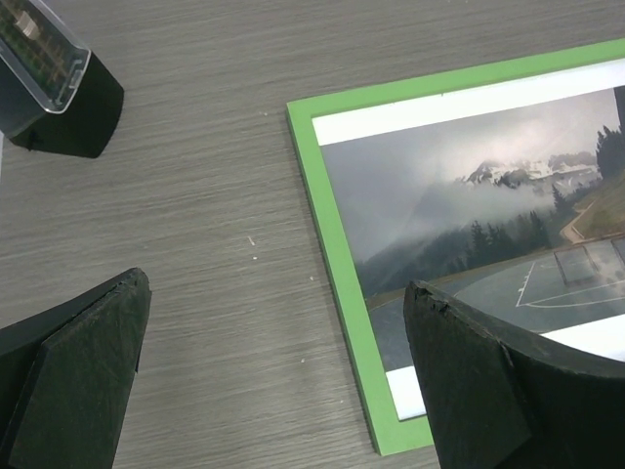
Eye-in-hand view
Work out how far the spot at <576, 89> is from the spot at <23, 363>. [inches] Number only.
21.7
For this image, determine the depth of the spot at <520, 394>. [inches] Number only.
3.2
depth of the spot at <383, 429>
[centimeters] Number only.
33.2
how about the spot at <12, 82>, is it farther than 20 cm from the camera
yes
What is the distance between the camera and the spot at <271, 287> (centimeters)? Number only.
38.1
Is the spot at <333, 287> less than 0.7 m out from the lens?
yes
